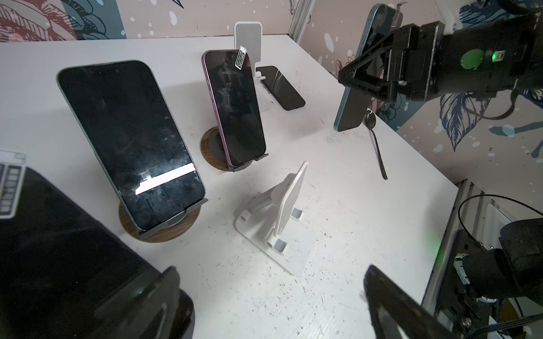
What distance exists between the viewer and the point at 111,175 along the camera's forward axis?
16.8 cm

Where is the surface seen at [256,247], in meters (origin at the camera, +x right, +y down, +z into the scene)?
(-0.018, 0.105, 0.260)

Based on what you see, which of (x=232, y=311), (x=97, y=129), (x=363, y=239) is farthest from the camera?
(x=363, y=239)

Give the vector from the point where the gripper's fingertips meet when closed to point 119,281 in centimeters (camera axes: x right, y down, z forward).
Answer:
(-9.1, 1.6, 2.2)

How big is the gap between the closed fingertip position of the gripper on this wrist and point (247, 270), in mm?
166

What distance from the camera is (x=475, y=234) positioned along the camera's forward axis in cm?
41.1

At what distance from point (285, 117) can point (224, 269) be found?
314mm

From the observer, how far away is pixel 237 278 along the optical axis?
233 millimetres

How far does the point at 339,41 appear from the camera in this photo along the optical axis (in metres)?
0.652

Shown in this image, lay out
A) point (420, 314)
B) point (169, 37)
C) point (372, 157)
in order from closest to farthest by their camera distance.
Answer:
point (420, 314), point (372, 157), point (169, 37)

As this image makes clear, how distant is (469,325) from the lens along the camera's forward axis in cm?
27.9

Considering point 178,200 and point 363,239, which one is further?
point 363,239

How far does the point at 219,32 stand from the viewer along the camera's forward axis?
0.578 m

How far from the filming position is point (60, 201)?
9.7 centimetres

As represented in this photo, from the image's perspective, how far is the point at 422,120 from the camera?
1.842 ft

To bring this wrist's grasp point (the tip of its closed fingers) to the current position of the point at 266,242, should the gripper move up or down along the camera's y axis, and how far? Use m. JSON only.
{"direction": "down", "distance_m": 0.044}

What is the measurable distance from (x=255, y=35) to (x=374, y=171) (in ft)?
1.208

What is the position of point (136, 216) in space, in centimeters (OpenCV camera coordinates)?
(-12.4, 4.5, 17.7)

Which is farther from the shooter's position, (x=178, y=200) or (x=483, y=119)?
(x=483, y=119)

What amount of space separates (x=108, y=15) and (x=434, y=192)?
0.819 metres

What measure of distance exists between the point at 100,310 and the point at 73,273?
0.027 metres

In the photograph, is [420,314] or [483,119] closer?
[420,314]

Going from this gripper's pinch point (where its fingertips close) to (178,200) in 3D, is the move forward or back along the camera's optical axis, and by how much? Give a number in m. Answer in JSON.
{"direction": "forward", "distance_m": 0.104}

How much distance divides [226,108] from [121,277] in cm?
19.9

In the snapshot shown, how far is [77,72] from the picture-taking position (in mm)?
159

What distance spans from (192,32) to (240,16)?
0.533 feet

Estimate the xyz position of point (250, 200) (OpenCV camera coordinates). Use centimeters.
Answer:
(-3.0, 5.1, 29.5)
